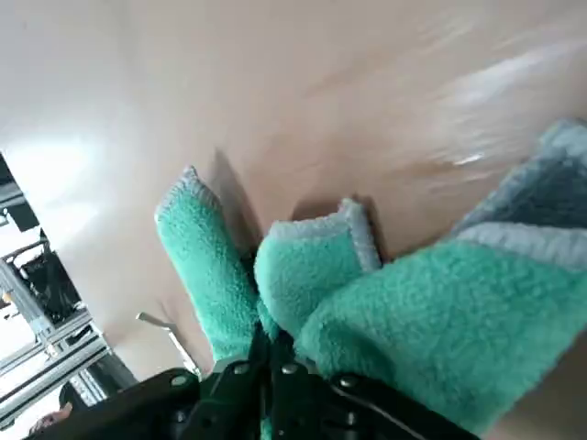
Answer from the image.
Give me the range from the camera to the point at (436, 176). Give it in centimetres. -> 8.1 cm
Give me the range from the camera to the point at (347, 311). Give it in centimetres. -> 10.4 cm
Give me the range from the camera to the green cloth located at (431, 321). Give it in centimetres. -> 9.0 cm
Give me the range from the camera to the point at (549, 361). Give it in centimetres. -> 8.3 cm
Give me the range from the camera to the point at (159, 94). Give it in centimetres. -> 14.2 cm
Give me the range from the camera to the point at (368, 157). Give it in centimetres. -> 9.1 cm
